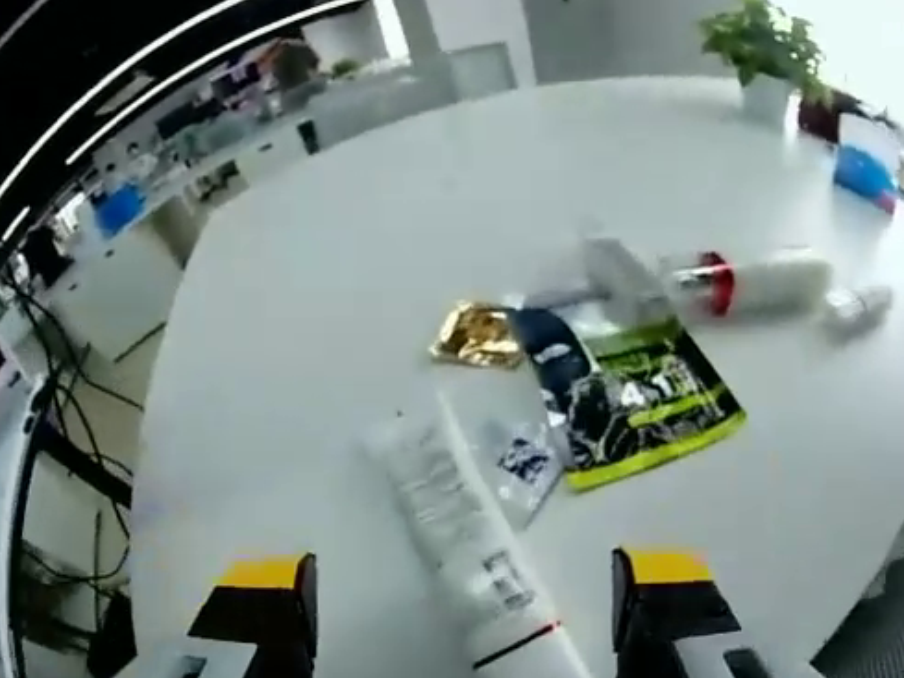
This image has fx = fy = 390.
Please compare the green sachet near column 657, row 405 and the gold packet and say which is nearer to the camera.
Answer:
The green sachet.
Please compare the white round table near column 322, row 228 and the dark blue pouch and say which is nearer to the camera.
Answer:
The dark blue pouch.
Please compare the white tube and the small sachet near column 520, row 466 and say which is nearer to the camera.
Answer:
The white tube.
